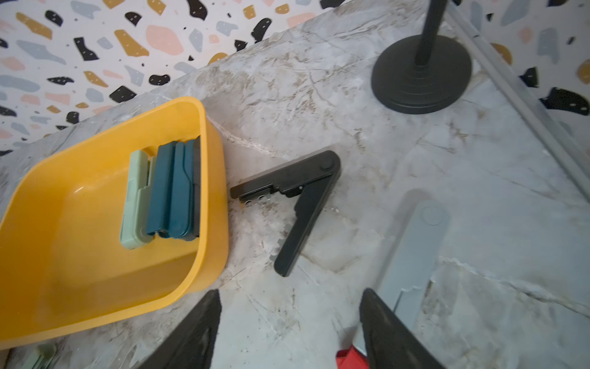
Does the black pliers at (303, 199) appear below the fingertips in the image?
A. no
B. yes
A
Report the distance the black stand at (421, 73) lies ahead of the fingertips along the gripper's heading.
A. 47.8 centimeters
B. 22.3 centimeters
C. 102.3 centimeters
B
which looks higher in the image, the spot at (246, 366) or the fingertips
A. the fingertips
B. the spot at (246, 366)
A
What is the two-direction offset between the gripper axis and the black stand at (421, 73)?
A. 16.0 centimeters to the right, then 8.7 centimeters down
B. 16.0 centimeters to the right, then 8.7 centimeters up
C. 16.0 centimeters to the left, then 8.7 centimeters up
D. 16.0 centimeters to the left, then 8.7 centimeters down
B
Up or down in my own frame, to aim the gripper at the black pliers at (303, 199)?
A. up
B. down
B
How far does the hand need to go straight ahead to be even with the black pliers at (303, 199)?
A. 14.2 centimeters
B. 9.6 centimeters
A
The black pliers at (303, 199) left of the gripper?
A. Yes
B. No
B
